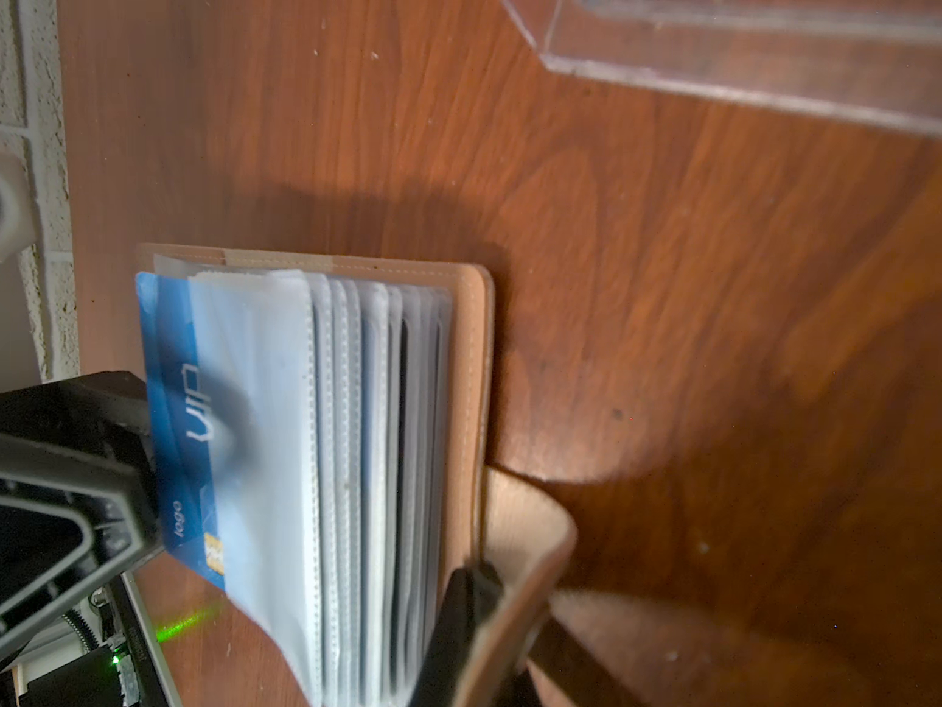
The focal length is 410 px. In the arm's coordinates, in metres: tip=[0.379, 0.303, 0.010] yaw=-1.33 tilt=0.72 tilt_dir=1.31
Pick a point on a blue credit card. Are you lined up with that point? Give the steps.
Blue credit card: at (177, 399)
Where the gripper would land if lowered vertically: (480, 591)
Gap right in the image ≈ -0.090 m
Gap up in the image ≈ 0.035 m
Image right, in the arm's axes = (cos(yaw), sin(yaw)) = (cos(-1.33), sin(-1.33)) = (0.238, -0.971)
Image up, in the arm's axes = (-sin(yaw), cos(yaw)) = (0.971, 0.238)
Move = gap right × image right + gap up × image up = -0.090 × (0.238, -0.971) + 0.035 × (0.971, 0.238) = (0.013, 0.096) m
Goal = tip + move = (0.379, 0.303) + (0.013, 0.096) = (0.392, 0.399) m
Distance to move = √(0.013² + 0.096²) = 0.097 m
Lined up (within 0.02 m)? 0.097 ≥ 0.02, so no
